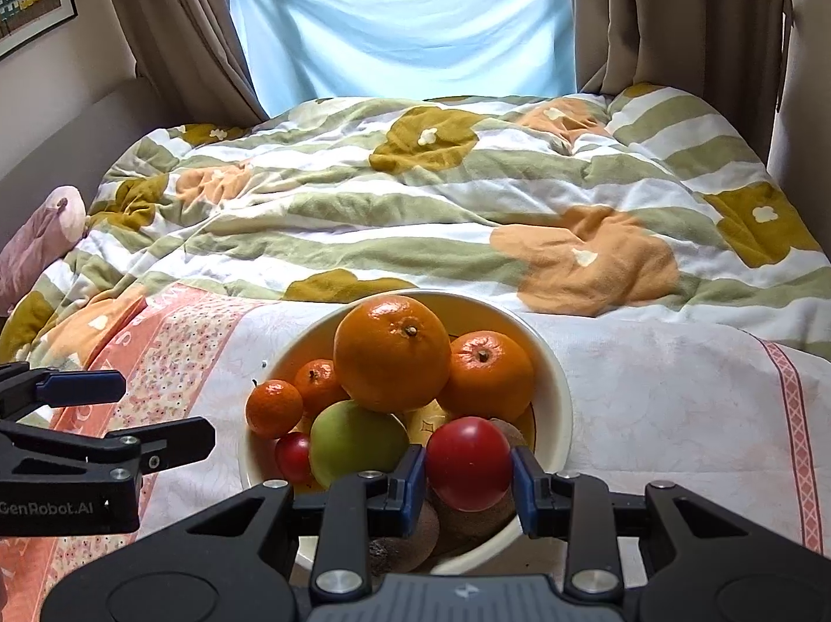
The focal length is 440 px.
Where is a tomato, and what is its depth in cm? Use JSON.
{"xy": [466, 453], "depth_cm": 13.0}
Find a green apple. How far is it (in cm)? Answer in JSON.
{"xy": [350, 437], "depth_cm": 21.1}
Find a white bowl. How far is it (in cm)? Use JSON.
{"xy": [460, 314], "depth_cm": 29.4}
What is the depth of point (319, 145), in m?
0.961
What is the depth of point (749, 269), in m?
0.558
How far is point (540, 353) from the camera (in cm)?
25.5
